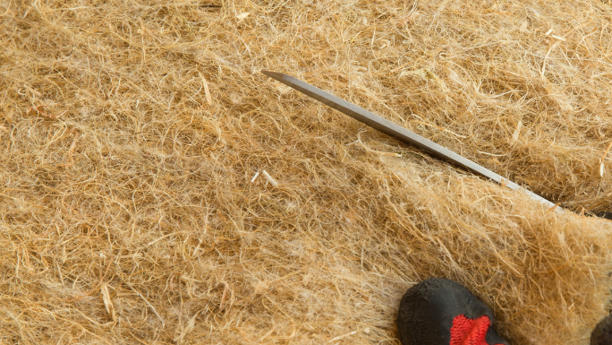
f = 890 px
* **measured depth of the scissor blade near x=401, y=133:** 0.404 meters
